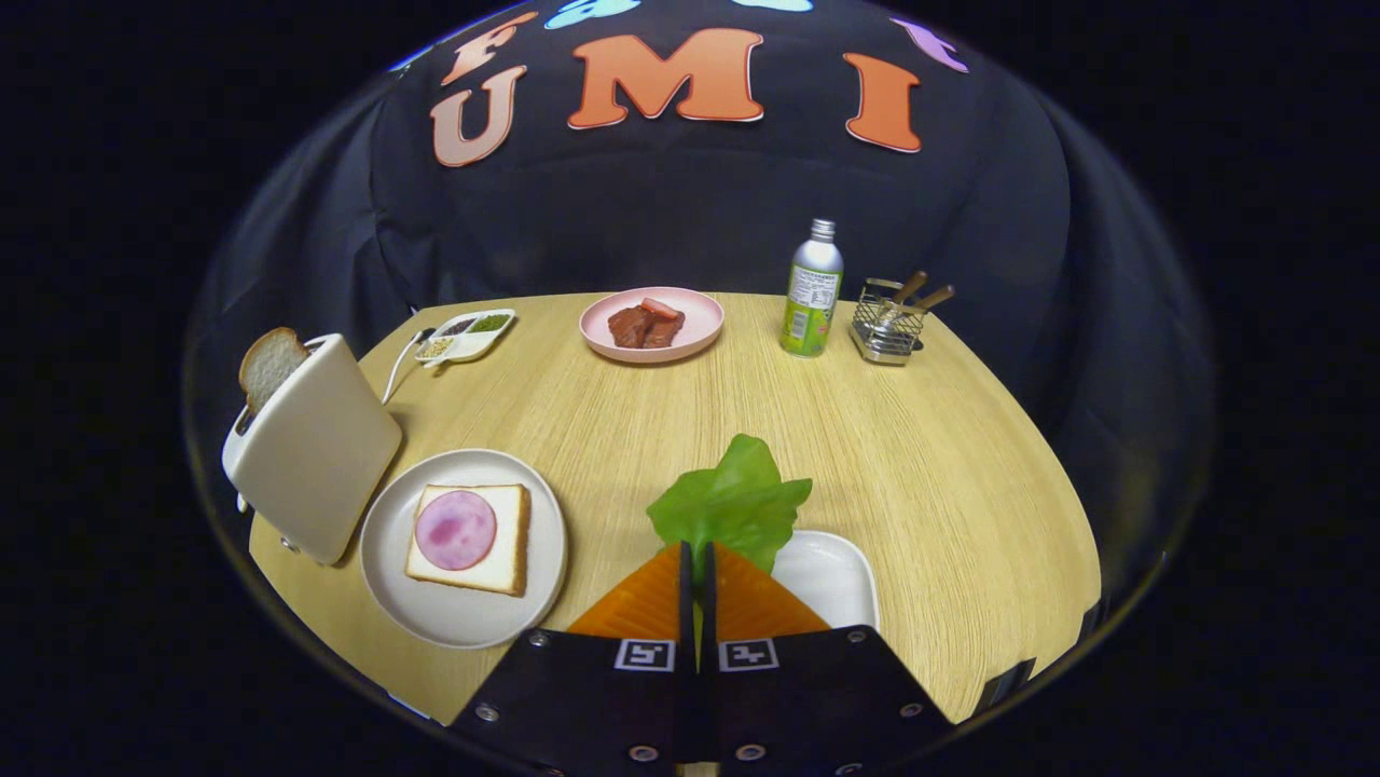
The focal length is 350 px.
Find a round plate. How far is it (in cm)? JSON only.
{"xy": [702, 311], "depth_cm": 54.0}
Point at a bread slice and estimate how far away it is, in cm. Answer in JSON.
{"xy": [496, 575], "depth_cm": 18.4}
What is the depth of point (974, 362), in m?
0.47
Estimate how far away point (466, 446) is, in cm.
31.9
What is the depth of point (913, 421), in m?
0.36
